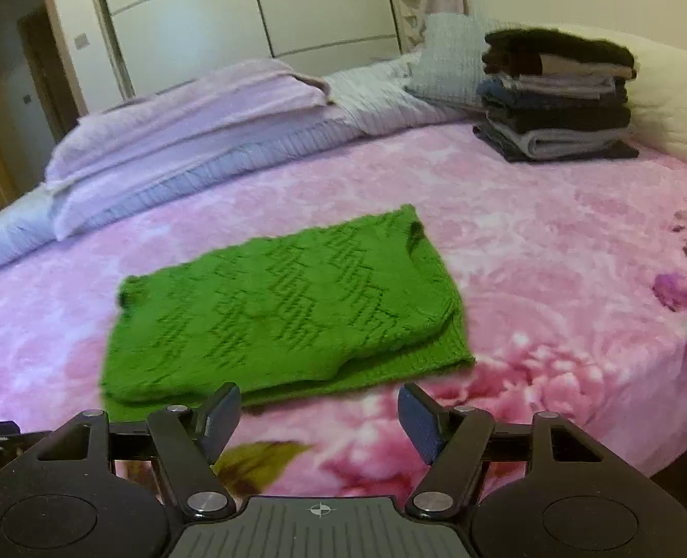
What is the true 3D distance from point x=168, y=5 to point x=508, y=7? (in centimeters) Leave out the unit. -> 187.1
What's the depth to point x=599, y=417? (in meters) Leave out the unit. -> 0.260
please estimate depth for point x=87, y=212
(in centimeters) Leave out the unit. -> 77.4
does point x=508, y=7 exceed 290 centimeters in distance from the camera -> no
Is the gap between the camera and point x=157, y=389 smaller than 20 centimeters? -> no
